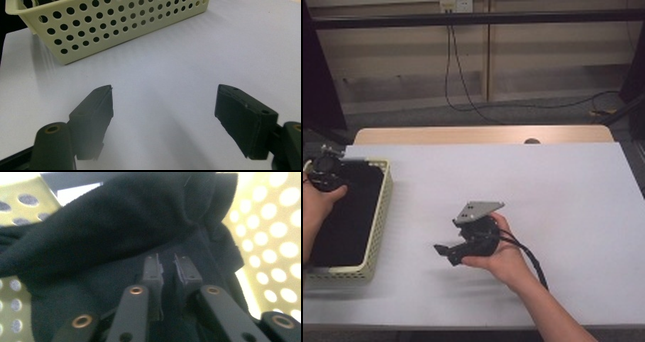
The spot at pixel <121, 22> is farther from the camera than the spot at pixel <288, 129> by sixteen centimetres.
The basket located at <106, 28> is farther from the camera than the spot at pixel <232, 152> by eight centimetres.
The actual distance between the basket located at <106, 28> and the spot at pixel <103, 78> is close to seven centimetres.
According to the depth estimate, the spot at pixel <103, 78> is twenty centimetres from the camera.
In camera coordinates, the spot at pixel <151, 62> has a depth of twenty-one centimetres.
